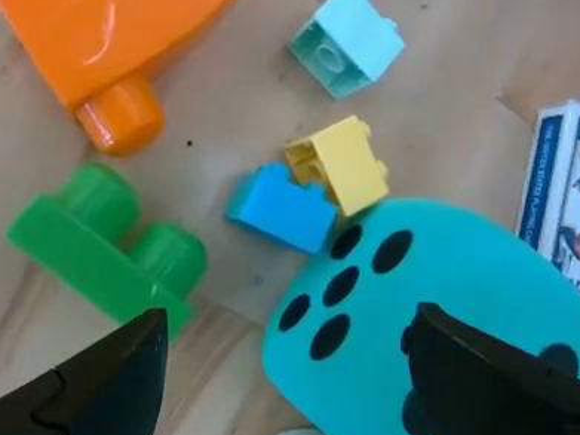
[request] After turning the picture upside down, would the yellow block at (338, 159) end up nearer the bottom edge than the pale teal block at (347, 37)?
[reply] no
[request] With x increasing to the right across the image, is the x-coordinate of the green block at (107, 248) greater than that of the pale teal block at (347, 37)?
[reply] no
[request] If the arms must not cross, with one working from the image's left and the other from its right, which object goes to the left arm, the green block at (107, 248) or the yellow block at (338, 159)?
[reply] the green block
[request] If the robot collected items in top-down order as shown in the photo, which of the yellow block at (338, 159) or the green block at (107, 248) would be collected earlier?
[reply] the yellow block
